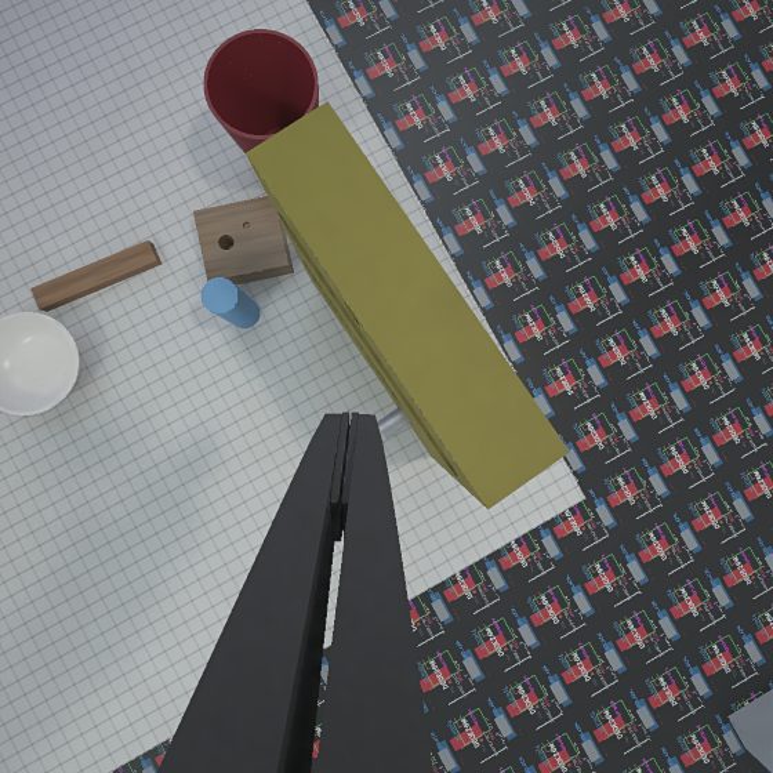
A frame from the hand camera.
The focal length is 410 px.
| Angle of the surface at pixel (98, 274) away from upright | 90° |
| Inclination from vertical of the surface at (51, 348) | 88° |
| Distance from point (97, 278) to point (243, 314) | 15.4 centimeters |
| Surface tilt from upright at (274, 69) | 9° |
